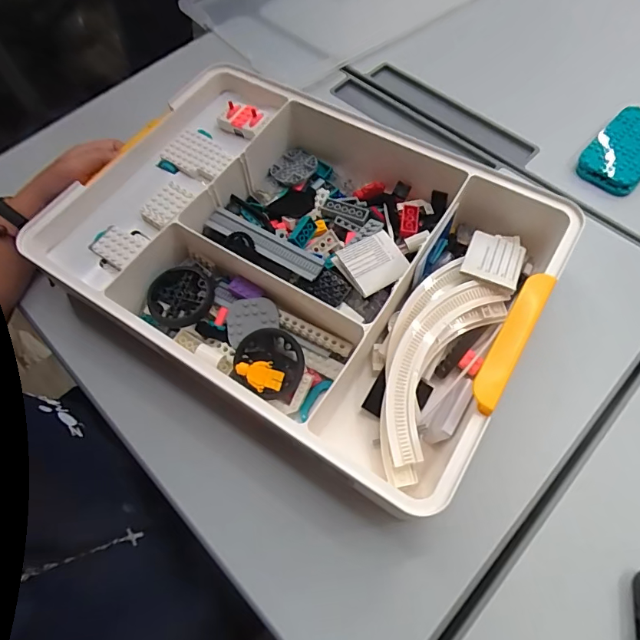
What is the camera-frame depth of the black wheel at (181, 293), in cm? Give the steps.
Opposite edges: (146, 297), (214, 297)
True size across the line of sight ≈ 6.2 cm
Size in pixels = 214 − 146 = 68 px
Focal length ≈ 430 px
Depth = focal length × true size / size in pixels = 430 × 6.2 / 68 = 39.2 cm
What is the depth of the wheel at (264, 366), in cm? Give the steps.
Opposite edges: (268, 328), (268, 401)
True size across the line of sight ≈ 6.2 cm
Size in pixels = 401 − 328 = 73 px
Depth = focal length × true size / size in pixels = 430 × 6.2 / 73 = 36.5 cm
